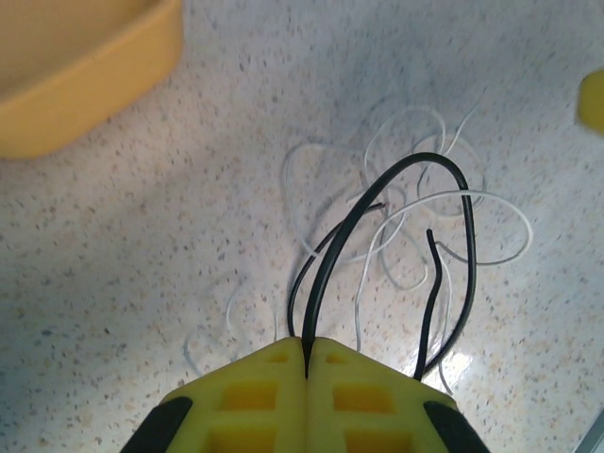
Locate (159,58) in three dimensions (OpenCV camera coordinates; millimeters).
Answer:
(-79, -92, 202)

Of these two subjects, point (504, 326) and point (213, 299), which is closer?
point (213, 299)

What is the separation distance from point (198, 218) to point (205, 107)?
0.242ft

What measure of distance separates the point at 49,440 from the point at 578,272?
33.3 cm

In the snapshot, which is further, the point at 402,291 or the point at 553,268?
the point at 553,268

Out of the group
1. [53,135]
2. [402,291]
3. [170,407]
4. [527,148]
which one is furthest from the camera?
[527,148]

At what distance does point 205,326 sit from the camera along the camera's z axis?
204 millimetres

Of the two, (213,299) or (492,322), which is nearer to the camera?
(213,299)

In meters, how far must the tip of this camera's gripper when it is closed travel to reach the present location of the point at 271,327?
0.120

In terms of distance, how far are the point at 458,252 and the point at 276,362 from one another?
195 mm

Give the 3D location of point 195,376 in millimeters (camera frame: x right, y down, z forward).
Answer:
(-57, 81, 197)

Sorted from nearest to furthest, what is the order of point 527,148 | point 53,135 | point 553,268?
point 53,135 < point 553,268 < point 527,148

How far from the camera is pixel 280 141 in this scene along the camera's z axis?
238 millimetres

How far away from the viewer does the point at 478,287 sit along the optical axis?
0.237 metres

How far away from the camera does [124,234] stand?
20.8 cm

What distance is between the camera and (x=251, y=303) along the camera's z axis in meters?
0.211

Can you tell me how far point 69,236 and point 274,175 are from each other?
122 mm

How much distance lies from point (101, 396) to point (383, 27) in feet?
0.987

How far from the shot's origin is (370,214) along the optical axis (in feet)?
0.775

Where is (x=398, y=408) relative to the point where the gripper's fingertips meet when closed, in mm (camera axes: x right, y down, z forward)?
(15, -3, -31)

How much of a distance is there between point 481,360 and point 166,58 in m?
0.260

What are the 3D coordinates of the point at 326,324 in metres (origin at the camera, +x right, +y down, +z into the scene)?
(0.014, 0.057, 0.215)

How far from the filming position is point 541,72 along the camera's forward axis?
29.0 cm

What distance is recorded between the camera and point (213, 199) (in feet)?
0.726

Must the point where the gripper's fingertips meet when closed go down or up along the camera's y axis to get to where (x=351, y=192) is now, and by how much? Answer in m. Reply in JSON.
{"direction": "up", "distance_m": 0.056}

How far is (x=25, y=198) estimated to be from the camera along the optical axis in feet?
0.667

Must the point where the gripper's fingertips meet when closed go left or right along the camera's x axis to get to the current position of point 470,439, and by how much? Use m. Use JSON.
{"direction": "right", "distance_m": 0.024}
